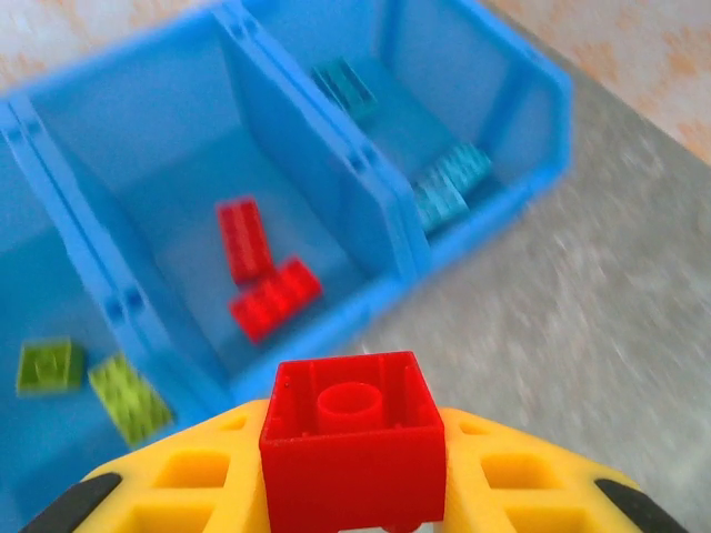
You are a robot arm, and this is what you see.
Question: Moving from the small red lego at (x=250, y=261) to the green brick at (x=50, y=363), does the horizontal pixel coordinate increase?
Answer: no

Question: To drag a selection box from the center of the green brick at (x=50, y=363) to the center of the small red lego at (x=250, y=261) in top-origin pixel coordinates, would the y displacement be positive or negative?
Answer: negative

Question: Sweeping your eyes across the image from left to right, which do you reach first, the green brick at (x=50, y=363) or the small red lego at (x=250, y=261)?
Answer: the green brick

Question: If the photo is cropped starting at the lower edge, would the small red lego at (x=250, y=261) be removed before the green brick at (x=50, y=363)?
Answer: no

